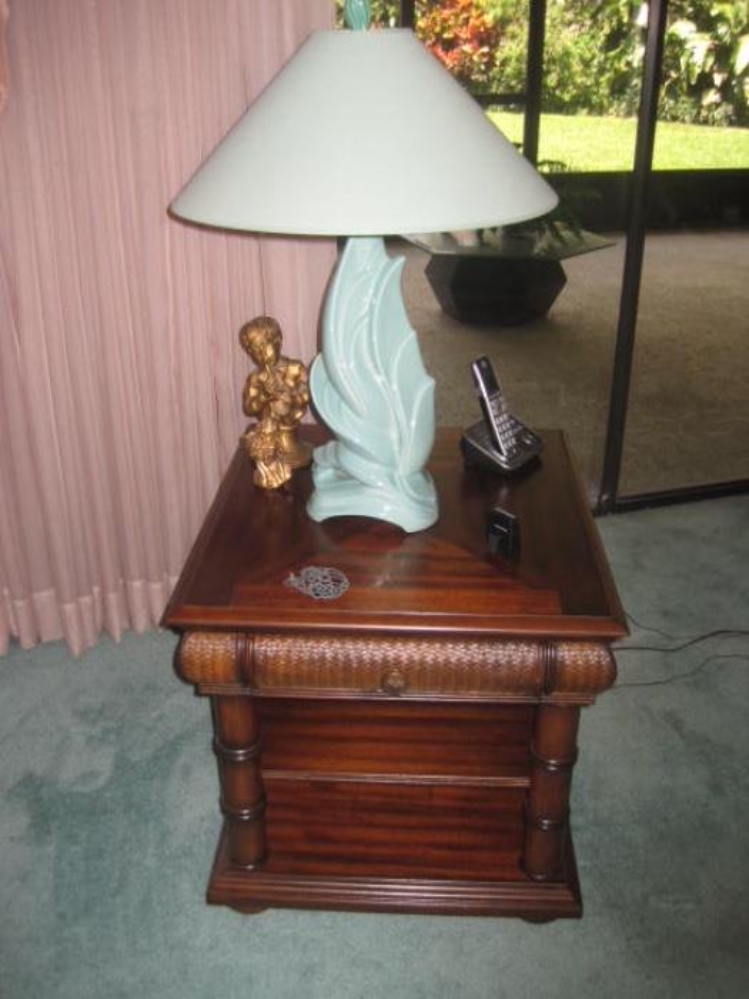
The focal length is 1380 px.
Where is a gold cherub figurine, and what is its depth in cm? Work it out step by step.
Pixel: (273, 404)
Endpoints: (266, 316), (280, 484)
Apparent span = √((280 − 266)² + (484 − 316)²) = 169 px
Real span ≈ 26.1 cm
Distance = focal length × real span / apparent span = 1380 × 26.1 / 169 = 213.1 cm
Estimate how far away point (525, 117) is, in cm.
288.8
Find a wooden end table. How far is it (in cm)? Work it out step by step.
Pixel: (400, 694)
Endpoints: (353, 908), (455, 433)
Apparent span = √((455 − 353)² + (908 − 433)²) = 486 px
Real span ≈ 69.6 cm
Distance = focal length × real span / apparent span = 1380 × 69.6 / 486 = 197.6 cm
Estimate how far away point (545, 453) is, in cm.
226.5
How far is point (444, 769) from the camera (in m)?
1.978
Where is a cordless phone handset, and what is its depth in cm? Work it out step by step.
Pixel: (497, 427)
Endpoints: (477, 358), (510, 471)
Apparent span = √((510 − 477)² + (471 − 358)²) = 118 px
Real span ≈ 18.5 cm
Distance = focal length × real span / apparent span = 1380 × 18.5 / 118 = 216.4 cm
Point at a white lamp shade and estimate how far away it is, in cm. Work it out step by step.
Pixel: (363, 149)
Endpoints: (203, 163), (514, 149)
Apparent span = √((514 − 203)² + (163 − 149)²) = 311 px
Real span ≈ 39.4 cm
Distance = focal length × real span / apparent span = 1380 × 39.4 / 311 = 174.8 cm
